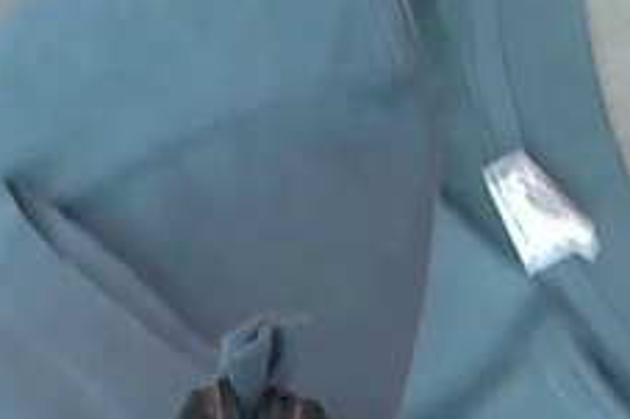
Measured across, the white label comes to 1.8 cm.
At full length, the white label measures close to 3.0 cm.
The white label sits 28.4 cm from the camera.
